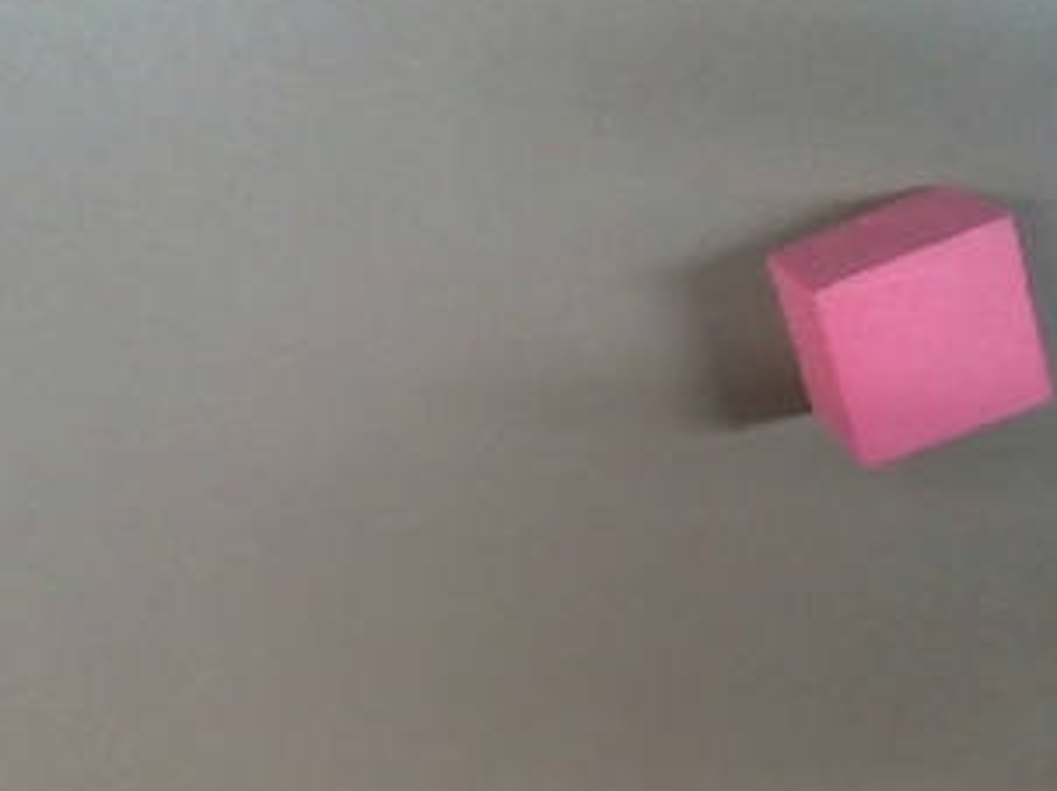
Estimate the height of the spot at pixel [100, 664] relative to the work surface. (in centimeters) 0.0 centimetres
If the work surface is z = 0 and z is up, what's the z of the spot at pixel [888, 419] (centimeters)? 5.9 centimetres
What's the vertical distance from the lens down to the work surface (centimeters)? 45.7 centimetres
